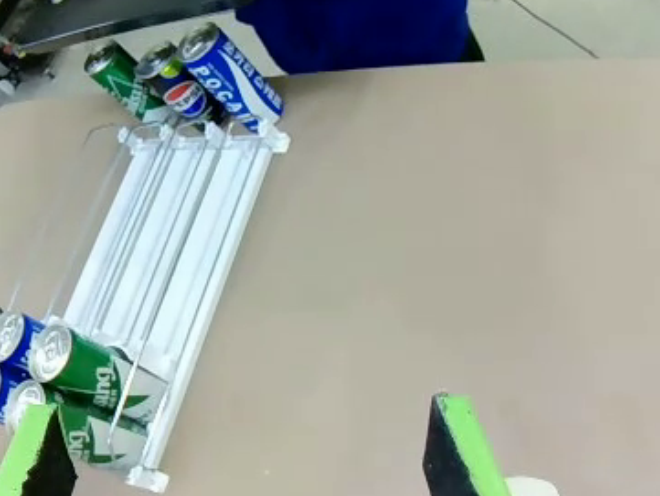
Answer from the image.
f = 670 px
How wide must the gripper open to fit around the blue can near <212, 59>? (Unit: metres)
0.053 m
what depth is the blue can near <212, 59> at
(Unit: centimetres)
64.9 cm
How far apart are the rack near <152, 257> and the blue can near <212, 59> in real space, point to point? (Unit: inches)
8.9 in
